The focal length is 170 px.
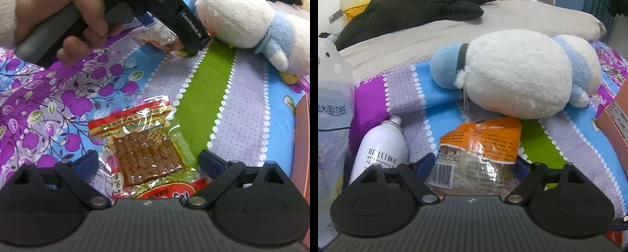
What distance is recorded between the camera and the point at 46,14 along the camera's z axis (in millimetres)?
93

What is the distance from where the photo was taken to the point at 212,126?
164 mm

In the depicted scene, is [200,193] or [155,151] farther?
[155,151]

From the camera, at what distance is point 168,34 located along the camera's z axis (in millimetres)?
204

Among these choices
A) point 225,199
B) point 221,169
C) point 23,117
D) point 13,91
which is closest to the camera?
point 225,199

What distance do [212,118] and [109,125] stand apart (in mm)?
108

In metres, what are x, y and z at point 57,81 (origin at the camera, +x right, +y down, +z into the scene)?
(-0.129, -0.057, 0.190)

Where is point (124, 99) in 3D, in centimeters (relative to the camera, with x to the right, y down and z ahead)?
(-3.4, -3.0, 18.6)

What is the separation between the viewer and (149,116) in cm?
17.3

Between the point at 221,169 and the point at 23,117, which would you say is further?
the point at 23,117

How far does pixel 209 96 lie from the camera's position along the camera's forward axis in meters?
0.183

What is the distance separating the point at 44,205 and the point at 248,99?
215 millimetres

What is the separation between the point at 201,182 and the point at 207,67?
0.150 metres

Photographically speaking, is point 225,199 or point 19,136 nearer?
point 225,199

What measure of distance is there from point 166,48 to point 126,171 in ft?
0.548

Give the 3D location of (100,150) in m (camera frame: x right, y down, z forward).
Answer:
(-0.051, 0.024, 0.151)

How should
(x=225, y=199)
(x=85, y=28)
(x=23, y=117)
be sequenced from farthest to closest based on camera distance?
(x=23, y=117) → (x=85, y=28) → (x=225, y=199)

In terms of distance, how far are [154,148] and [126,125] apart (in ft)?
0.127

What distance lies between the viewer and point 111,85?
7.65 inches

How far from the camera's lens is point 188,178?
137 millimetres

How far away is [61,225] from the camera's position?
4.1 centimetres

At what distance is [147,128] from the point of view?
0.542ft

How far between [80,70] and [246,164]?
0.750ft
